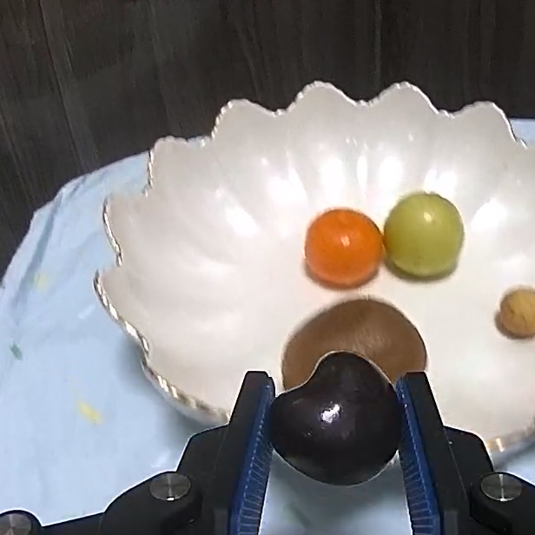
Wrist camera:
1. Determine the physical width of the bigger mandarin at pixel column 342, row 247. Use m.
Approximately 0.044 m.
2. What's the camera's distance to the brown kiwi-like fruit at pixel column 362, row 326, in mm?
That's 223 mm.
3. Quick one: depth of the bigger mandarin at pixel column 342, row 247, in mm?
Depth: 292 mm.
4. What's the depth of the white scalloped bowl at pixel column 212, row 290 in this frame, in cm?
30.1 cm from the camera.
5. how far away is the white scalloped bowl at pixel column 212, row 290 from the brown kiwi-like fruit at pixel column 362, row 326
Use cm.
Approximately 11.4 cm.
